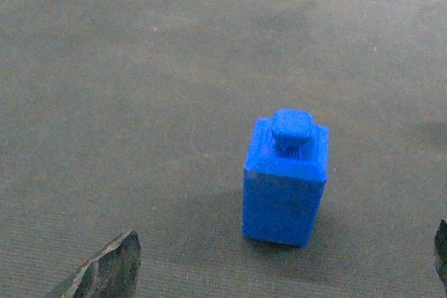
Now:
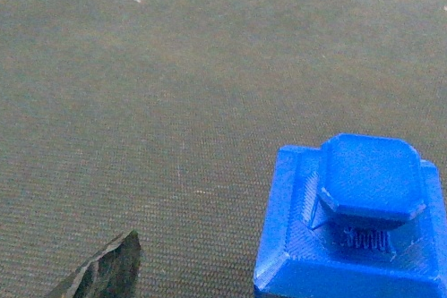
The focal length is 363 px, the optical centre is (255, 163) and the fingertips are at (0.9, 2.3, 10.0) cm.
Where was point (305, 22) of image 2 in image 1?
[277, 53]
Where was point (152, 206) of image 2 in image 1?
[176, 162]
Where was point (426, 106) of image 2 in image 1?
[351, 113]
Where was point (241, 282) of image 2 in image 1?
[232, 202]
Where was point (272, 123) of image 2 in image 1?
[253, 117]
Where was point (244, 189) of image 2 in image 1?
[234, 155]
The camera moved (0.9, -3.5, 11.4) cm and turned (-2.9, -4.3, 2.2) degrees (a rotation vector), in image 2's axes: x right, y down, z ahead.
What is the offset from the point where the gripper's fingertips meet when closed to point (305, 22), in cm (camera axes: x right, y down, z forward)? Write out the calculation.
Match in image 1: (277, 53)
Lens distortion: small
Corrected for the turn = (277, 53) rotated by (2.9, 4.3, -2.2) degrees = (300, 30)
Shift in y = 30 - 22 = 8 px, too small to triangulate
Depth by eye ≈ 30.5 cm
Right of the camera = (x - centre x) · depth / focal length = (305 - 255) · 30.5 / 363 = 4.2 cm
Down from the camera = (y - centre y) · depth / focal length = (22 - 163) · 30.5 / 363 = -11.8 cm
Offset = (right, down, depth) - fingertips = (4.2, -11.8, 30.5) - (0.9, 2.3, 10.0) = (3.3, -14.1, 20.5) cm
Between the fingers? no
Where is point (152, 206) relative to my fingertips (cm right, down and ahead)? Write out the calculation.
Match in image 1: (176, 162)
Lens distortion: small
Corrected for the turn = (176, 162) rotated by (2.9, 4.3, -2.2) degrees = (204, 146)
Shift in y = 146 - 206 = -60 px
Pixels from centre = 146 - 163 = -17 px
Depth = (focal length · move down - pixels from centre · move ahead) / shift = (363 · (-3.5) - (-17) · 11.4) / (-60) = (-1270.5 - (-193.8)) / (-60) = -1076.7 / (-60) = 17.9 cm
Right of the camera = (x - centre x) · depth / focal length = (152 - 255) · 17.9 / 363 = -5.1 cm
Down from the camera = (y - centre y) · depth / focal length = (206 - 163) · 17.9 / 363 = 2.1 cm
Offset = (right, down, depth) - fingertips = (-5.1, 2.1, 17.9) - (0.9, 2.3, 10.0) = (-6.0, -0.2, 7.9) cm
Between the fingers? no
